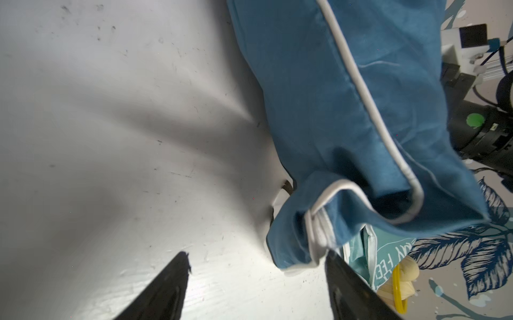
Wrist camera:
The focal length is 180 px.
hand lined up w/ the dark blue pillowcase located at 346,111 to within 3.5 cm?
Nope
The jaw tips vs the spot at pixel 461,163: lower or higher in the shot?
Lower
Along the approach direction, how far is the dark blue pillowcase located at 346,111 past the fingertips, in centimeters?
2.3
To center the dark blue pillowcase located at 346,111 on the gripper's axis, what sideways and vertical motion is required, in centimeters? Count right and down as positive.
4.3, -6.8
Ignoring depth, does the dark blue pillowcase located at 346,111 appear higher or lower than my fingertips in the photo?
Higher
